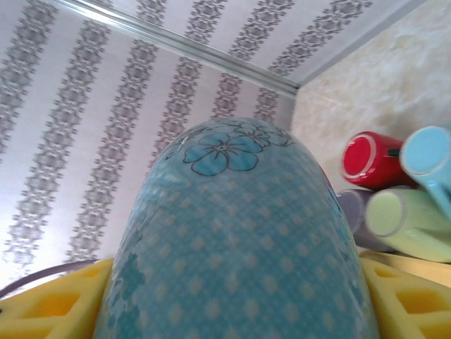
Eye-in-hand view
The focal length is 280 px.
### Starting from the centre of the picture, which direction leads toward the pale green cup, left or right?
right

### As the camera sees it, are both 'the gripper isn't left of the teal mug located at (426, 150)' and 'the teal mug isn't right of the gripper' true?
no

